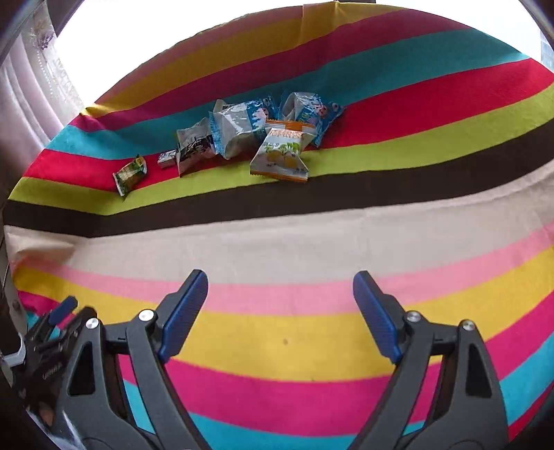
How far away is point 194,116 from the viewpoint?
287 millimetres

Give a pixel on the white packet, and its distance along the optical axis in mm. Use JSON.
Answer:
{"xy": [194, 148], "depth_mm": 252}

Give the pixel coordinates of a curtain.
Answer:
(24,86)

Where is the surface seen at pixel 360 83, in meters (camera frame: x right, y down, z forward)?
(0.105, -0.172, 0.216)

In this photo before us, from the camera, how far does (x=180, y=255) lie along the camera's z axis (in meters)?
0.189

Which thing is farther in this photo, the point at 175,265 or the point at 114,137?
the point at 114,137

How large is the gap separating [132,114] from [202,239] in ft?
0.952

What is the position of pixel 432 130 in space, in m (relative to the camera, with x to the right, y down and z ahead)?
(0.173, -0.098, 0.175)

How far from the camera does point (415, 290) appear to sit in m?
0.117

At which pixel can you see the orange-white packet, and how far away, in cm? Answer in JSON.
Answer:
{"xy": [282, 154], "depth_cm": 20.0}

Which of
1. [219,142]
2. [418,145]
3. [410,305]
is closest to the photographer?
[410,305]

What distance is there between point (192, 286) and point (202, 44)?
312 millimetres

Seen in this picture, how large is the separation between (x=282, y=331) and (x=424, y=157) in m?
0.209

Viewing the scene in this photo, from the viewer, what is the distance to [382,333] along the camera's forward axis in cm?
7.2

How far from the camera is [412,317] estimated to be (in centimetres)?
6.9

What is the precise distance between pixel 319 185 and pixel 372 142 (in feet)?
0.286

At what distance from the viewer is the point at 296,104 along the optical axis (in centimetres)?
23.0

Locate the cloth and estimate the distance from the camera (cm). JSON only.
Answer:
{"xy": [311, 332], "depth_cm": 12.2}

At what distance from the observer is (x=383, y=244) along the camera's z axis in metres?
0.145

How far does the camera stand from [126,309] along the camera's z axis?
15.2cm

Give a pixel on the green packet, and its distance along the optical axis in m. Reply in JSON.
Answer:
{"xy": [129, 172], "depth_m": 0.284}

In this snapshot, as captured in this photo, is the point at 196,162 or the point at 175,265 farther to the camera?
the point at 196,162

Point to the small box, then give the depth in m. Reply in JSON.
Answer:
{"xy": [167, 159], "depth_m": 0.287}
